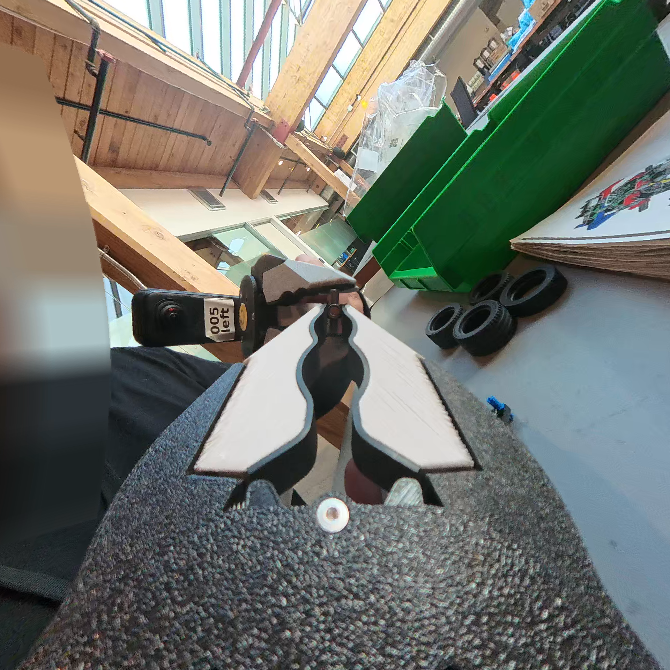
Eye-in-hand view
Input: How much farther from the camera is the point at x=513, y=302 than the open instruction booklet @ x=616, y=217? Give it in centimeters.
Output: 4.4 cm
Input: How much farther from the camera is the plastic bag @ x=399, y=109 than the point at x=50, y=613? Give it in centimeters.
Output: 36.4 cm
Input: How much farther from the camera is the point at x=602, y=146 than the point at x=589, y=371? Give it in centimeters.
Output: 12.2 cm
Input: How much farther from the camera is the point at x=205, y=86 than the point at x=124, y=472? Give it in centimeters.
Output: 275.2 cm
Input: Is the point at x=516, y=119 more distant from the camera than 10 cm?
Output: Yes
Input: How long would a straight line from the point at x=50, y=613 to the open instruction booklet @ x=616, y=217 be? Give it in centimeters.
Output: 43.4 cm
Input: How far from the plastic bag @ x=399, y=109 is the point at x=589, y=371? Give it in centimeters.
Output: 60.5 cm
